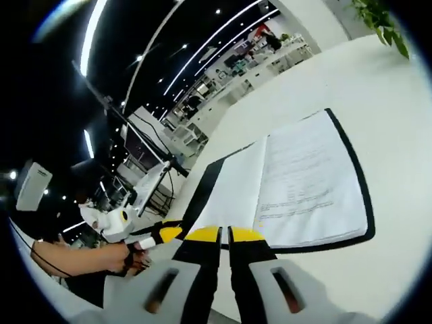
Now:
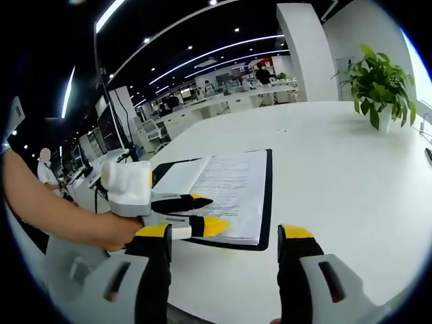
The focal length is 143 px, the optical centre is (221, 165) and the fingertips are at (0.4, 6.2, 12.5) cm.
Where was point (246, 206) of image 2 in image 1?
[341, 187]
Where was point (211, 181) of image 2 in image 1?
[281, 167]
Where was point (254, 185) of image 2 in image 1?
[336, 157]
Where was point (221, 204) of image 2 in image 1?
[307, 194]
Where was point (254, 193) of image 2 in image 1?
[343, 166]
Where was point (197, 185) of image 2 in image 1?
[266, 177]
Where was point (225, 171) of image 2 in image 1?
[291, 148]
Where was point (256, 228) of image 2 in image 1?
[361, 214]
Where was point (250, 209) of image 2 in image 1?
[347, 190]
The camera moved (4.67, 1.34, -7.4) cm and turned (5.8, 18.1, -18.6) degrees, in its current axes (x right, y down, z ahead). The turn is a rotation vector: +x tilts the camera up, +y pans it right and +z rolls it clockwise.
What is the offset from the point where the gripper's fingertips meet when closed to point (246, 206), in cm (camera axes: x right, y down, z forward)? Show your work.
In image 1: (341, 187)
Lens distortion: too large to triangulate
Estimated depth: about 25.6 cm
Right of the camera: about 4.7 cm
Down from the camera: about 7.8 cm
From the fingertips = (right, down, depth) - fingertips = (4.7, 7.8, 25.6) - (0.4, 6.2, 12.5) = (4.3, 1.6, 13.1) cm
Between the fingers? no
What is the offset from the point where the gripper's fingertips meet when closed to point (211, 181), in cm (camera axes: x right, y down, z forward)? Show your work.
In image 1: (281, 167)
Lens distortion: too large to triangulate
Estimated depth: about 36.2 cm
Right of the camera: about -2.5 cm
Down from the camera: about 4.3 cm
From the fingertips = (right, down, depth) - fingertips = (-2.5, 4.3, 36.2) - (0.4, 6.2, 12.5) = (-2.9, -1.9, 23.7) cm
Between the fingers? no
